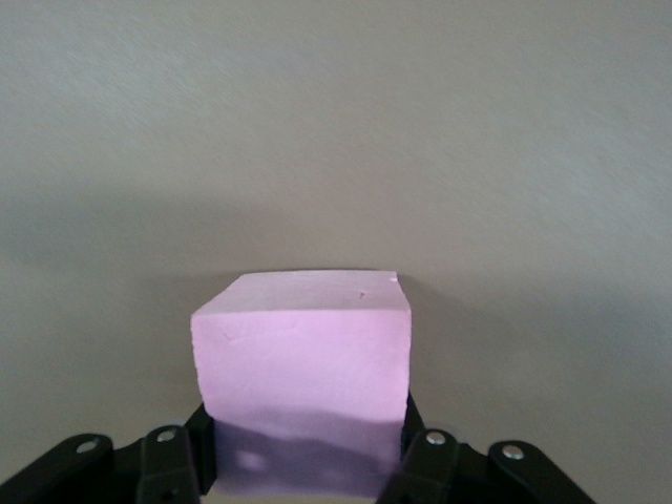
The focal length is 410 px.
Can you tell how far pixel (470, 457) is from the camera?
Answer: 113 mm
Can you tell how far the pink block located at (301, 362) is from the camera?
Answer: 114 mm
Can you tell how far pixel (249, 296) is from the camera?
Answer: 132 mm
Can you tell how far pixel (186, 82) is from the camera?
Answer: 170 mm
